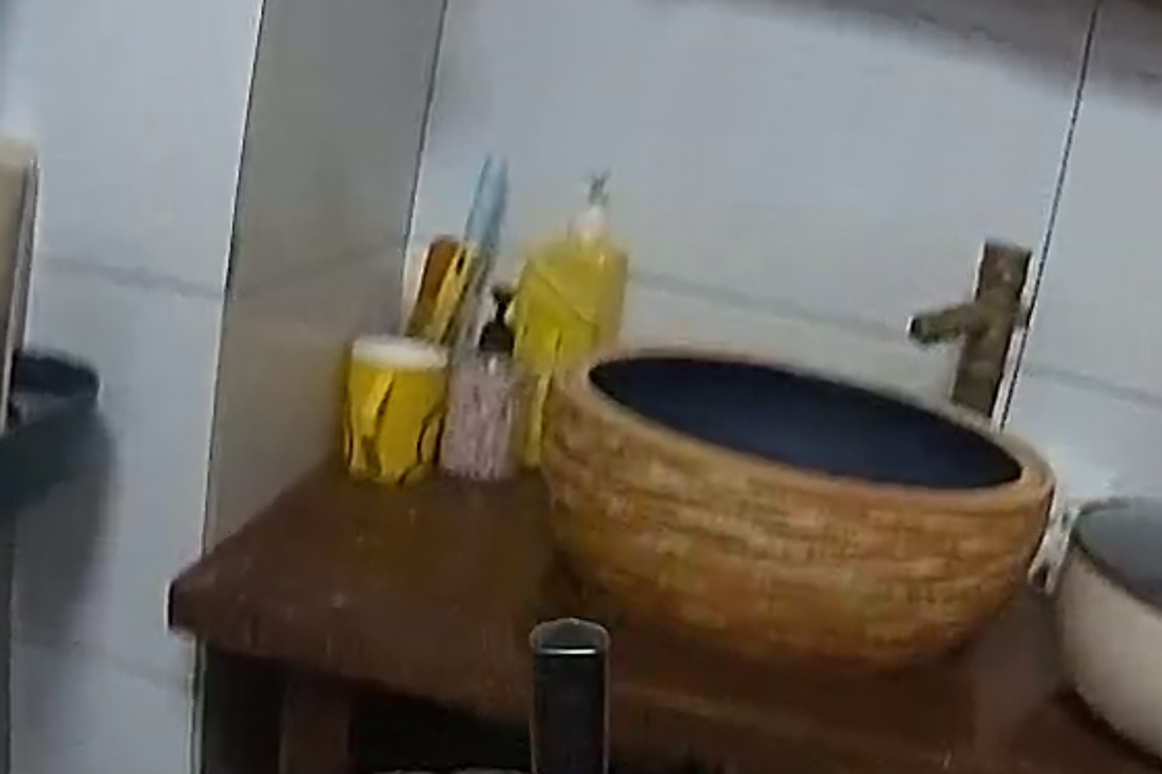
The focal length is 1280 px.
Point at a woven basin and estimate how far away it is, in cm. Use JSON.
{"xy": [741, 501], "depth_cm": 77.7}
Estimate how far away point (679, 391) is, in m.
1.042
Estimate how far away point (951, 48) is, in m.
1.056
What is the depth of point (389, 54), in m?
1.014
